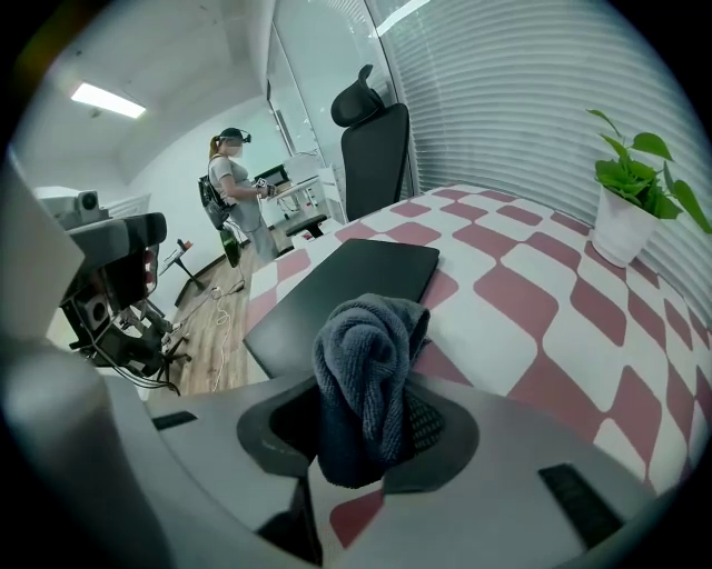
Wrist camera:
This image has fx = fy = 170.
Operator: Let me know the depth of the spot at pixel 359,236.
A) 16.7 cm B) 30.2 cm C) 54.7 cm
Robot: B
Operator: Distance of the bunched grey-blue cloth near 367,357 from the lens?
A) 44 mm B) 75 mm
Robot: B
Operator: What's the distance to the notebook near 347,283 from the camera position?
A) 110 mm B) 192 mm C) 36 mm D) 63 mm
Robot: B
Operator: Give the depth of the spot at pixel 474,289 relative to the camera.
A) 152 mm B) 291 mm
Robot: A
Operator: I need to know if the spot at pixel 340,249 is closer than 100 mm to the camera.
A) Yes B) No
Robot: B
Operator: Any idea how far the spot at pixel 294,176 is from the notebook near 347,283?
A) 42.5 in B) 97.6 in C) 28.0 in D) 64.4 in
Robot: D
